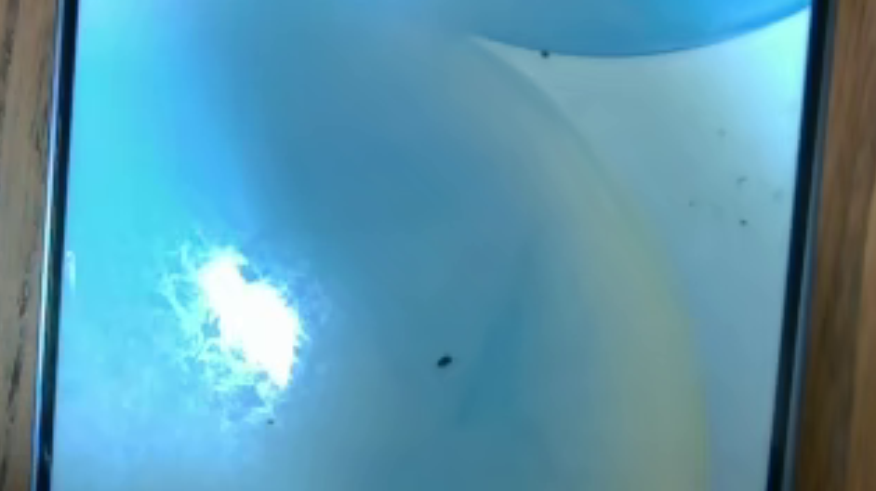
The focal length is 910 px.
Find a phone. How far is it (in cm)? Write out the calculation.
Pixel: (433, 313)
Opposite edges: (45, 287), (806, 329)
Size in pixels = √((806 − 45)² + (329 − 287)²) = 762 px
True size ≈ 7.8 cm
Distance = focal length × true size ÷ size in pixels = 910 × 7.8 ÷ 762 = 9.3 cm
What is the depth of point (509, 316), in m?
0.091
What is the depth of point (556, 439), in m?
0.091
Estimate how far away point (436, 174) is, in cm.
9.0
